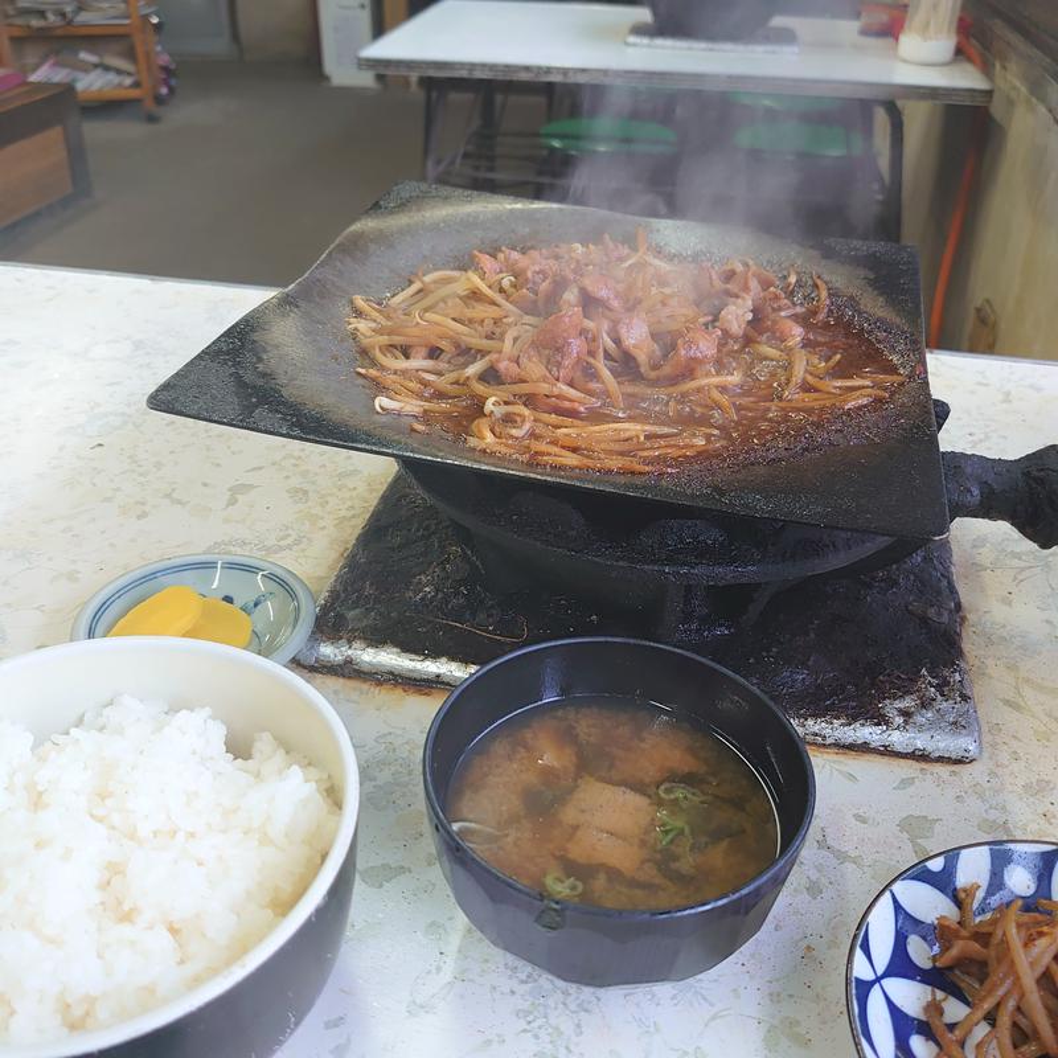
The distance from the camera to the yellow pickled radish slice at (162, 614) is 573 mm.
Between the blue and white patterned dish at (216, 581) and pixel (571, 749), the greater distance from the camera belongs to the blue and white patterned dish at (216, 581).
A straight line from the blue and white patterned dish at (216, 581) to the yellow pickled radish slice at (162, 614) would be 46 mm long.
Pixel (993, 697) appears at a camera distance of 596 mm.
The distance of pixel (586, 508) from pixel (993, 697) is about 173 mm.
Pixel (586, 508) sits 585 mm from the camera.
